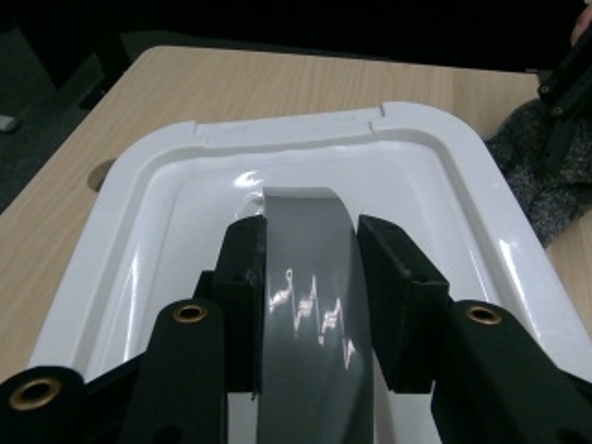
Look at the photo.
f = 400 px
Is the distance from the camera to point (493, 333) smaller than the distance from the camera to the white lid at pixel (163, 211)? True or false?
true
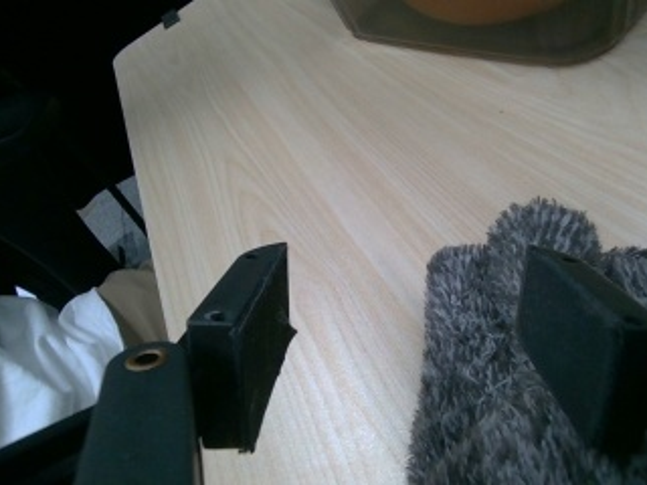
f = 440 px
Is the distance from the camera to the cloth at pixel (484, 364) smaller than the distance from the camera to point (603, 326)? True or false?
false
